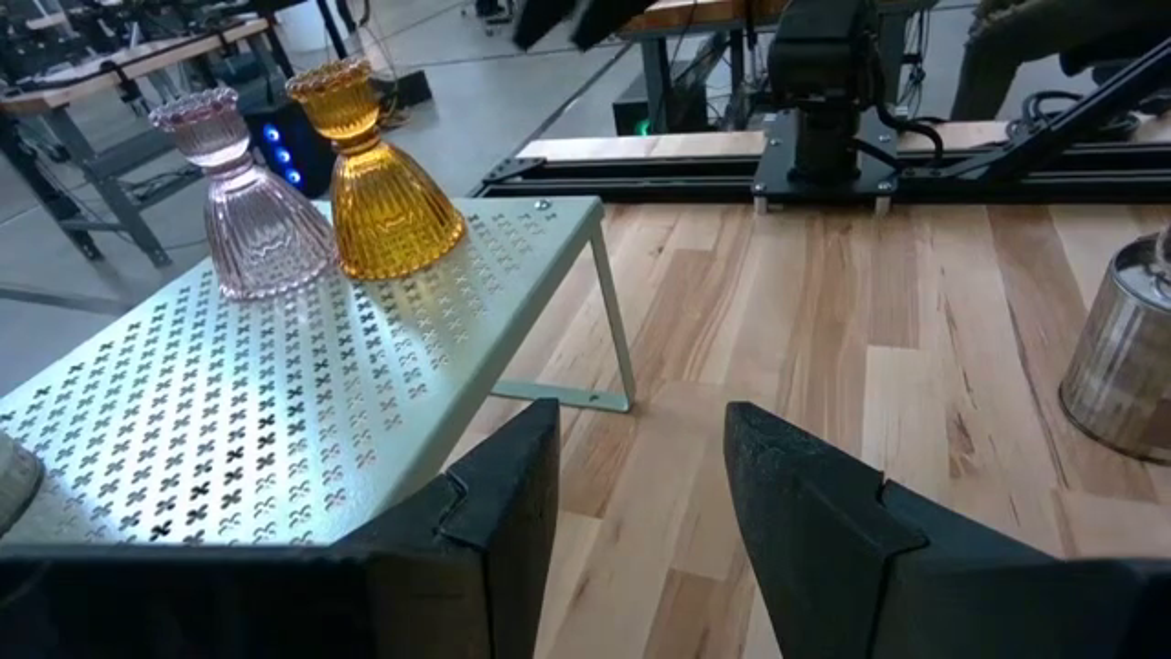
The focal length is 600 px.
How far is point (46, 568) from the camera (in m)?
0.035
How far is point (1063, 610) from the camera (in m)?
0.038
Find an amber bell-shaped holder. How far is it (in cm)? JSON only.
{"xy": [396, 216], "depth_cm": 28.8}
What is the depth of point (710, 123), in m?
2.213
